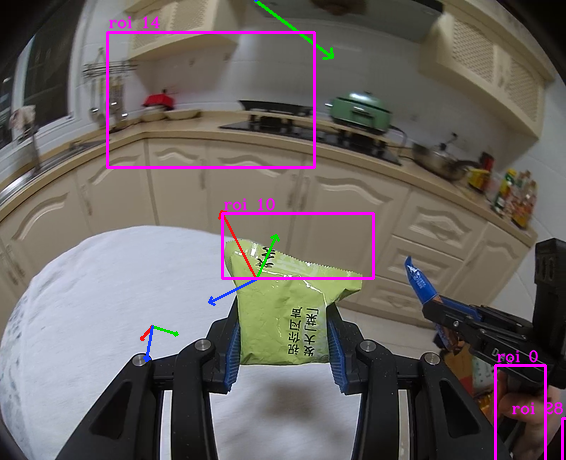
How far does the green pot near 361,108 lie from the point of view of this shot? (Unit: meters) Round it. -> Approx. 0.67 m
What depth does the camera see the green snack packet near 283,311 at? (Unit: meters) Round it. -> Approx. 0.10 m
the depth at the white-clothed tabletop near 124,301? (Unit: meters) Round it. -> Approx. 0.19 m
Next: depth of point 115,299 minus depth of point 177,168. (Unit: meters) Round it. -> Approx. -0.70 m
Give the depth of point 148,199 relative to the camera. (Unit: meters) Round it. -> Approx. 1.01 m
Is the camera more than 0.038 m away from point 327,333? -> Yes
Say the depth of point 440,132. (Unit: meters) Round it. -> Approx. 0.91 m
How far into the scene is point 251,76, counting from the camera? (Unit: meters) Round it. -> Approx. 1.02 m
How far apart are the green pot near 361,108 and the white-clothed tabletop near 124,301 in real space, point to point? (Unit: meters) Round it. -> Approx. 0.86 m
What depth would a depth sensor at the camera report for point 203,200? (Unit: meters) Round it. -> Approx. 0.96 m
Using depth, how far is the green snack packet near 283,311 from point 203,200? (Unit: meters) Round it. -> Approx. 0.96 m
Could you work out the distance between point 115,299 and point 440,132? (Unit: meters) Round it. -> Approx. 1.46 m
